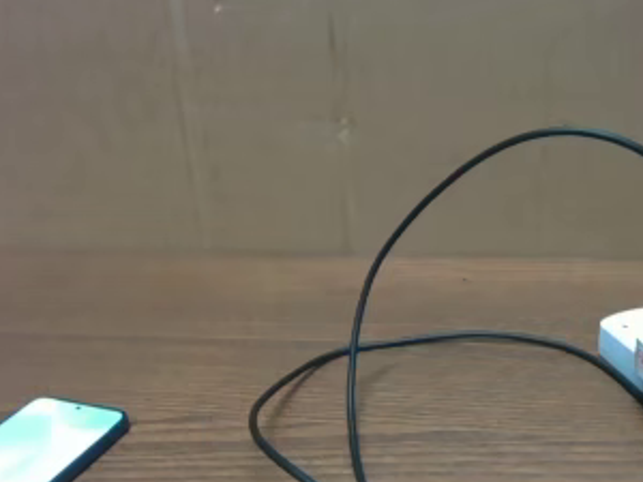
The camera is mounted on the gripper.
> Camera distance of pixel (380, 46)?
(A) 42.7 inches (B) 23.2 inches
(B) 23.2 inches
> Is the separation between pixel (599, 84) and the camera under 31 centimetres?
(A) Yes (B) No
(B) No
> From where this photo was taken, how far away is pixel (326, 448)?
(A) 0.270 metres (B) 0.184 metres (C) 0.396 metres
(C) 0.396 metres
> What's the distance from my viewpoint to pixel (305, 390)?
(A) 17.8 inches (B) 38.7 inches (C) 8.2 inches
(A) 17.8 inches
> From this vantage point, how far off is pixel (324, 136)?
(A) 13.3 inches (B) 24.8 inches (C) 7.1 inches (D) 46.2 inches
(B) 24.8 inches
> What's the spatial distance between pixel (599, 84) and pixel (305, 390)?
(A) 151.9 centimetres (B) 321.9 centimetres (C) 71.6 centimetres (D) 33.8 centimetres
(D) 33.8 centimetres
